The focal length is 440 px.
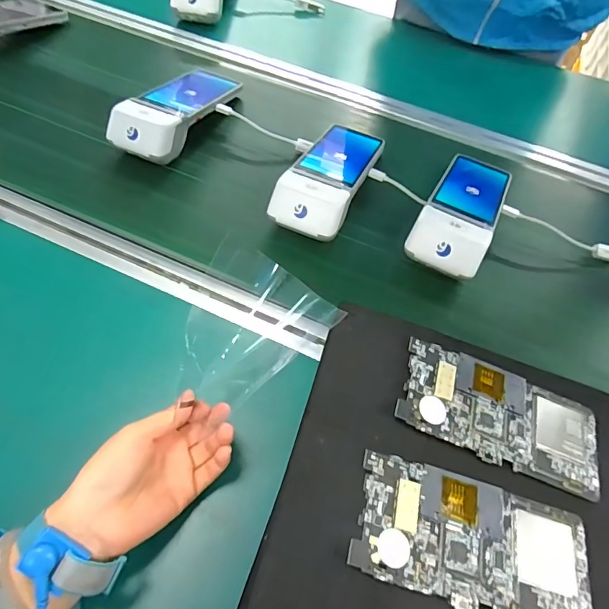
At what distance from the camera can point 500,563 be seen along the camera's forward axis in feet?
0.90

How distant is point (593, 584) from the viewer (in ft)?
0.92

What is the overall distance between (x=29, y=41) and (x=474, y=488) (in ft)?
2.88

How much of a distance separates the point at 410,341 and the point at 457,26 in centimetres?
82.0

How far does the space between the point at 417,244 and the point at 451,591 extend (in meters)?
0.33

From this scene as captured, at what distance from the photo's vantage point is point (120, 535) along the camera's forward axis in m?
0.29

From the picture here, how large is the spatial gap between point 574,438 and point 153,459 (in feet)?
1.04

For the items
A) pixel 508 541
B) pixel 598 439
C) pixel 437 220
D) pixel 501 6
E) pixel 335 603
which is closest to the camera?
pixel 335 603

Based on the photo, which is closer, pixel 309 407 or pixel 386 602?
pixel 386 602

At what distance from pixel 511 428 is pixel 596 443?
0.07m

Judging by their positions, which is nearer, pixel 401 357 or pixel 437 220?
pixel 401 357

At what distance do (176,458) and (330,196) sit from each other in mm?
306

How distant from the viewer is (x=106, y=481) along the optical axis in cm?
29.4

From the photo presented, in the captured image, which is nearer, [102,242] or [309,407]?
[309,407]

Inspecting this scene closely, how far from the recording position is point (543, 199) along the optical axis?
0.82m

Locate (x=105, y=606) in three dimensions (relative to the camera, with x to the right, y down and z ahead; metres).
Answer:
(-0.143, 0.216, 0.314)

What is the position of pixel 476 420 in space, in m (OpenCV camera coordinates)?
(0.126, 0.085, 0.321)

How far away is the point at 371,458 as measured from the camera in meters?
0.29

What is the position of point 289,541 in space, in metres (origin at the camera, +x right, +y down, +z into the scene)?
(-0.009, 0.144, 0.265)

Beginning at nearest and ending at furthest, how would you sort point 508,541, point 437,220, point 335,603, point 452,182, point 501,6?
point 335,603, point 508,541, point 437,220, point 452,182, point 501,6

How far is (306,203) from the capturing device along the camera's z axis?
0.48 m

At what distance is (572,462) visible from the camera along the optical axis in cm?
32.1

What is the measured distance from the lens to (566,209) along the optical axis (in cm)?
80.5
